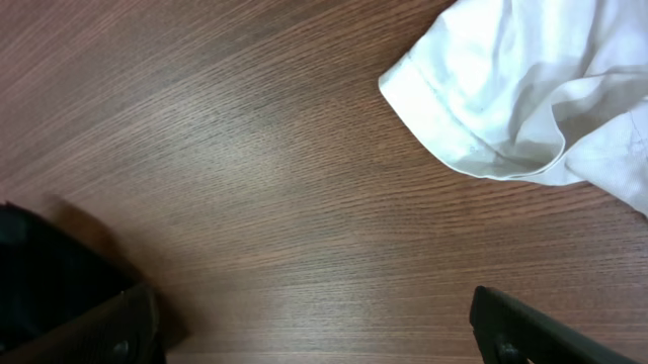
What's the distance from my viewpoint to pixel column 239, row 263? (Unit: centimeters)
26.7 cm.
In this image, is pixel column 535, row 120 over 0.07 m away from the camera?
Yes.
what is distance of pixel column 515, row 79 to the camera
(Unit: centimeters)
16.0 cm.
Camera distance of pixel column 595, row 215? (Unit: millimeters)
173 mm.
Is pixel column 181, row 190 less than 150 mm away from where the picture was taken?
No.
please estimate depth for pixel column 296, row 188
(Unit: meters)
0.228 m.
